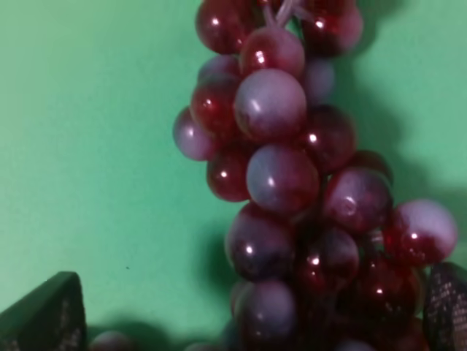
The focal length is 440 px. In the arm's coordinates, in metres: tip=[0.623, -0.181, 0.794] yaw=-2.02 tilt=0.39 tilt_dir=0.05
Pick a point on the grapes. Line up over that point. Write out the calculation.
Grapes: at (282, 175)
Spot straight below the gripper: (249, 291)
Gap right in the image ≈ 0.010 m
Gap up in the image ≈ 0.032 m
Image right, in the arm's axes = (cos(yaw), sin(yaw)) = (cos(-2.02), sin(-2.02)) = (-0.434, -0.901)
Image up, in the arm's axes = (-sin(yaw), cos(yaw)) = (0.901, -0.434)
Move = gap right × image right + gap up × image up = 0.010 × (-0.434, -0.901) + 0.032 × (0.901, -0.434) = (0.024, -0.023) m
Goal = tip + move = (0.623, -0.181) + (0.024, -0.023) = (0.647, -0.204) m
Length of the move = √(0.024² + (-0.023)²) = 0.033 m
Lined up to begin with (within 0.02 m)? 0.033 ≥ 0.02, so no
